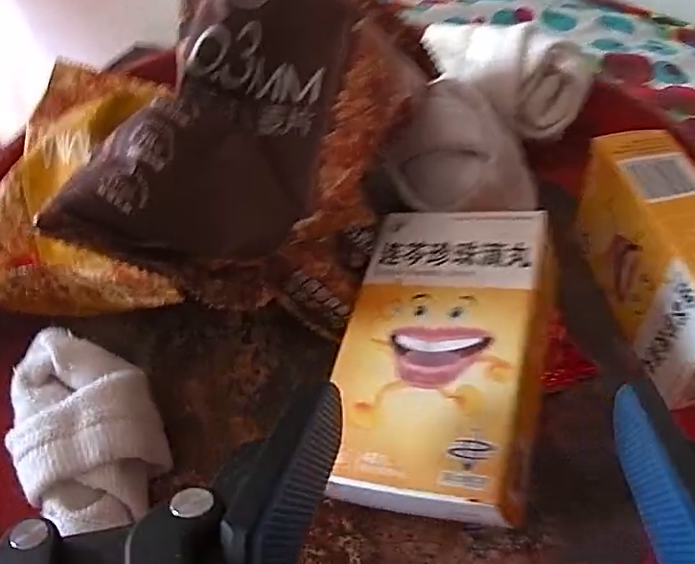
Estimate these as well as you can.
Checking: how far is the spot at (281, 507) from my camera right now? 85 mm.
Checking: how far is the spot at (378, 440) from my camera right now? 141 mm.
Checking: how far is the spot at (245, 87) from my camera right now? 150 mm.
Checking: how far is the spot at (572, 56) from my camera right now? 211 mm.
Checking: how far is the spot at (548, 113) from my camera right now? 225 mm.
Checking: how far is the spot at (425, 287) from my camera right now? 161 mm.
